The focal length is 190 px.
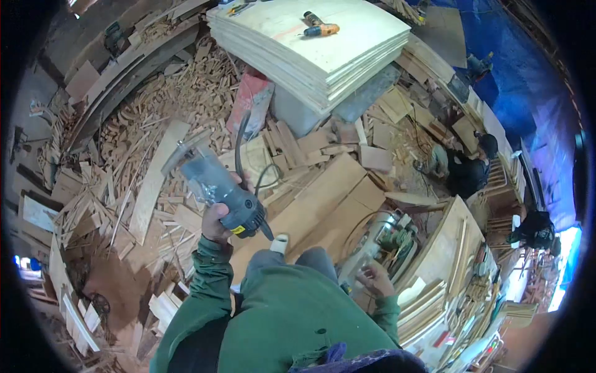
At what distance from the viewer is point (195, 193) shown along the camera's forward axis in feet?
0.907

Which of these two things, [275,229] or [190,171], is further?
[275,229]

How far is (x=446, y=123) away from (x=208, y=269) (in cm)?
268.2

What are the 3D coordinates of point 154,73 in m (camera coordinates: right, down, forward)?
(-1.607, -1.201, 1.486)

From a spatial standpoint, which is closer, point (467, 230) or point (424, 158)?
point (467, 230)

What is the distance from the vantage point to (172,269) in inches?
52.57

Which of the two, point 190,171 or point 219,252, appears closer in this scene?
point 190,171

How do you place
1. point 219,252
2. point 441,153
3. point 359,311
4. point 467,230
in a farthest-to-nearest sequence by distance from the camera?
1. point 441,153
2. point 467,230
3. point 219,252
4. point 359,311

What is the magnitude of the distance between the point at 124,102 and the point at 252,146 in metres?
1.898

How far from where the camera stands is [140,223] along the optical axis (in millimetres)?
1370

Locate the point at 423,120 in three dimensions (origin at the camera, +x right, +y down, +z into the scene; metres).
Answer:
(1.470, -0.674, 1.758)

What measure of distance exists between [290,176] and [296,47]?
1.020 meters

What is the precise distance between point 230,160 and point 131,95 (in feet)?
5.766

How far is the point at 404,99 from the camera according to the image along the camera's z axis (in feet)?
5.840

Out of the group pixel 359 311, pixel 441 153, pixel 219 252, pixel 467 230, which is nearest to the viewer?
pixel 359 311

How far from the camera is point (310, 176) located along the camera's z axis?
1523mm

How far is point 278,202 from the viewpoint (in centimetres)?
146.9

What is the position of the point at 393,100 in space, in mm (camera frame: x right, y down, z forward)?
(1078, -863, 1768)

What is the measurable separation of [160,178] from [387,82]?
198.9 centimetres

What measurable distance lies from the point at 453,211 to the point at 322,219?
94.2 centimetres

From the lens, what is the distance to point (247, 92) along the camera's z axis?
1.201m

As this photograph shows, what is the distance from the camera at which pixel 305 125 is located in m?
1.436

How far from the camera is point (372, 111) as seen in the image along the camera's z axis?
1710 mm
